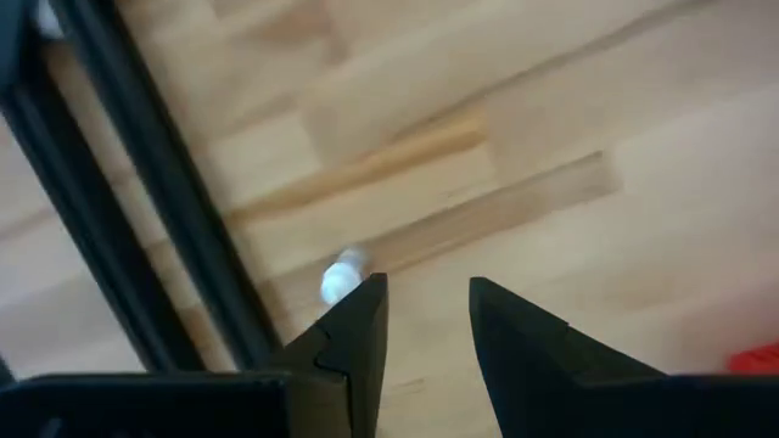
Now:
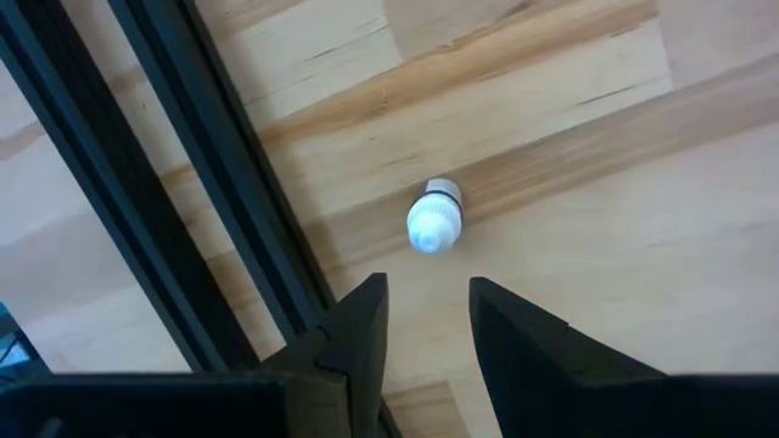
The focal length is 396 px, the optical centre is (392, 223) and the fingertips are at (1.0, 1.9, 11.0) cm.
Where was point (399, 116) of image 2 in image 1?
[323, 204]
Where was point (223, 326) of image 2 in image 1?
[193, 366]
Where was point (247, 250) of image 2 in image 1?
[211, 302]
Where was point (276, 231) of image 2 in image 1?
[234, 288]
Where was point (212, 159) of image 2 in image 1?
[185, 235]
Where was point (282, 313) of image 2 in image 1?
[239, 354]
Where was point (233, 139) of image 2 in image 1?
[202, 220]
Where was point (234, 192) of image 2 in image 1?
[202, 260]
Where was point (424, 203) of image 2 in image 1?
[339, 265]
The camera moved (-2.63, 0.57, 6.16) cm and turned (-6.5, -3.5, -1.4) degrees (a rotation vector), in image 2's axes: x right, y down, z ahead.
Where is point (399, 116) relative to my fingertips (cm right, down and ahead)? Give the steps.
Same point in image 1: (323, 204)
Lens distortion: small
Corrected for the turn = (323, 204) rotated by (6.5, 3.5, 1.4) degrees = (348, 157)
Shift in x = 348 - 399 = -51 px
Pixels from centre = 348 - 392 = -44 px
Depth = (focal length · move right - pixels from centre · move ahead) / shift = (396 · (-2.63) - (-44) · 6.16) / (-51) = (-1041.48 - (-271.04)) / (-51) = -770.44 / (-51) = 15.1 cm
Right of the camera = (x - centre x) · depth / focal length = (399 - 392) · 15.1 / 396 = 0.3 cm
Down from the camera = (y - centre y) · depth / focal length = (116 - 223) · 15.1 / 396 = -4.1 cm
From the fingertips = (right, down, depth) - fingertips = (0.3, -4.1, 15.1) - (1.0, 1.9, 11.0) = (-0.7, -6.0, 4.1) cm
If I closed now, would that point be between the fingertips? no
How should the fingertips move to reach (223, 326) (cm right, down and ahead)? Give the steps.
Same point in image 1: (193, 366)
Lens distortion: small
Corrected for the turn = (193, 366) rotated by (6.5, 3.5, 1.4) degrees = (226, 310)
Shift in y = 310 - 326 = -16 px
Pixels from centre = 310 - 223 = 87 px
Depth = (focal length · move down - pixels from centre · move ahead) / shift = (396 · 0.57 - 87 · 6.16) / (-16) = (225.72 - 535.92) / (-16) = -310.2 / (-16) = 19.4 cm
Right of the camera = (x - centre x) · depth / focal length = (223 - 392) · 19.4 / 396 = -8.3 cm
Down from the camera = (y - centre y) · depth / focal length = (326 - 223) · 19.4 / 396 = 5.0 cm
From the fingertips = (right, down, depth) - fingertips = (-8.3, 5.0, 19.4) - (1.0, 1.9, 11.0) = (-9.3, 3.1, 8.4) cm
If I closed now, would that point be between the fingertips? no
